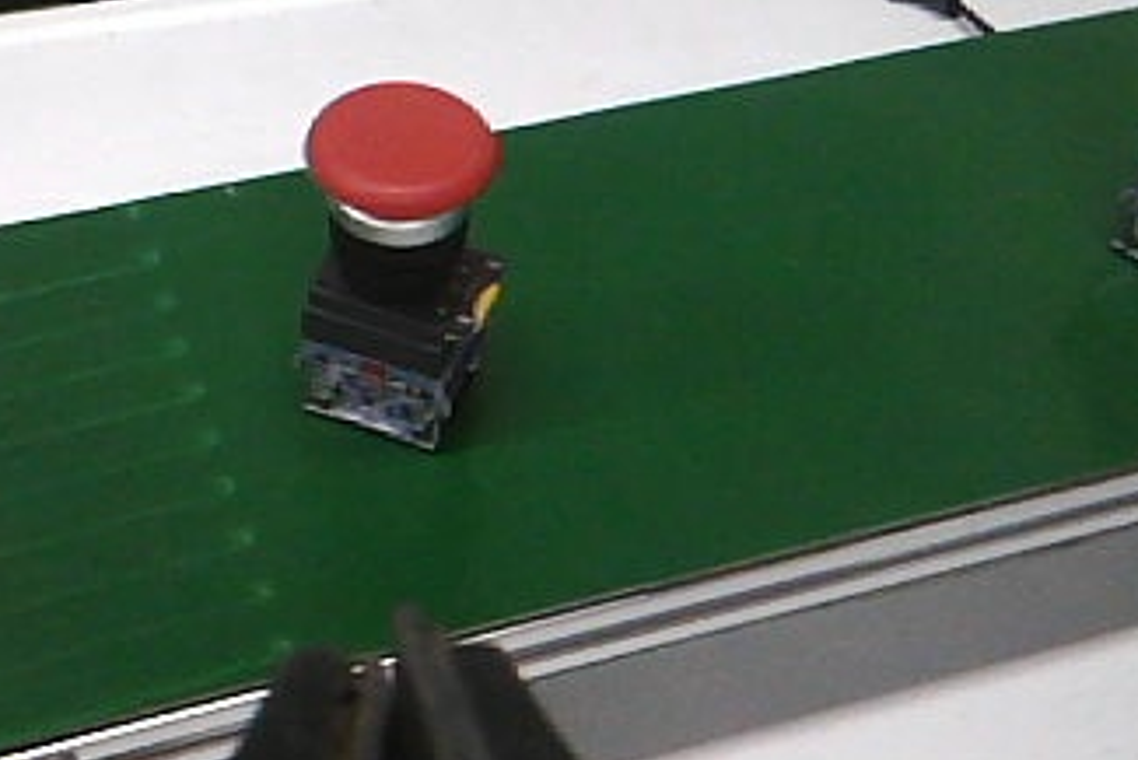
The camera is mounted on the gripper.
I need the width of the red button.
38 mm.
